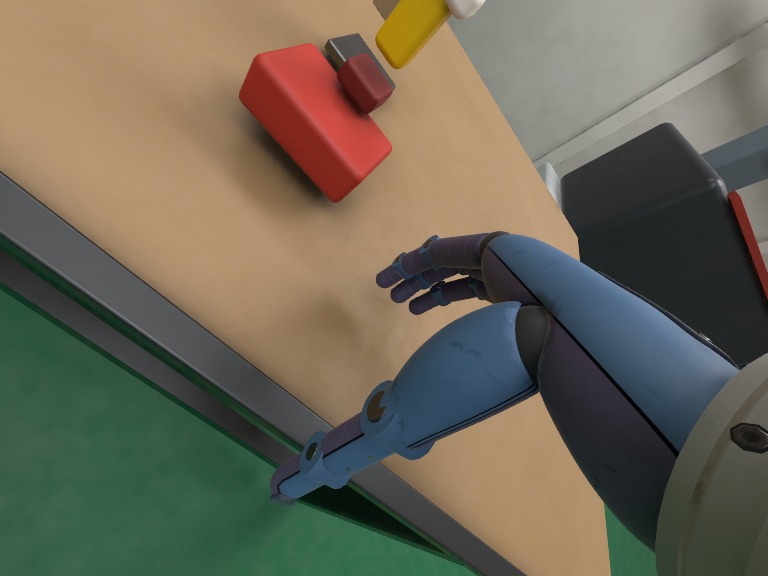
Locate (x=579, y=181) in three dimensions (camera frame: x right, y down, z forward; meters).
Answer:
(1.312, -0.715, 2.006)

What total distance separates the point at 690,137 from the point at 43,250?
450.2 cm

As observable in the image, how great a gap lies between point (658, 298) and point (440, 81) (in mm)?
1886

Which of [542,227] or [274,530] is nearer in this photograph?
[542,227]

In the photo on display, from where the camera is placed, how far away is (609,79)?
2902mm

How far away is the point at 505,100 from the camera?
3320 millimetres

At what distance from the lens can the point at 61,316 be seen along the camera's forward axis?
0.556 m

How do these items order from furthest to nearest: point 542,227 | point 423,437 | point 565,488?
point 542,227, point 565,488, point 423,437

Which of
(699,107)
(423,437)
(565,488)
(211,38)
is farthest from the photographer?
(699,107)

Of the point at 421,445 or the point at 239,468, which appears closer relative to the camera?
the point at 421,445

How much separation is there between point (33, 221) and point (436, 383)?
17.9 cm

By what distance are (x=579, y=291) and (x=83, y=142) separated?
24.2 centimetres

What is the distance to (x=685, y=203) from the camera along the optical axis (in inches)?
53.30

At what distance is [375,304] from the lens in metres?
0.267

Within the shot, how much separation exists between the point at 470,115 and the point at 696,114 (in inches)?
149.33

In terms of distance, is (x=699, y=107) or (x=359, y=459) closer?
(x=359, y=459)

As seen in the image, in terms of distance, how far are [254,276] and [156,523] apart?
84.1 cm

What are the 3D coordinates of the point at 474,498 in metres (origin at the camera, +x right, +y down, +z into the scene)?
(0.082, 0.192, 0.272)

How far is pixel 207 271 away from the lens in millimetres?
182

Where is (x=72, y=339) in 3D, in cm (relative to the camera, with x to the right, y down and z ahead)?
(-71.1, 11.8, 68.2)

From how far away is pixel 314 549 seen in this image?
0.875 m

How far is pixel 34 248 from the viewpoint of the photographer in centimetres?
12.5

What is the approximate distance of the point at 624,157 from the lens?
1.846 metres
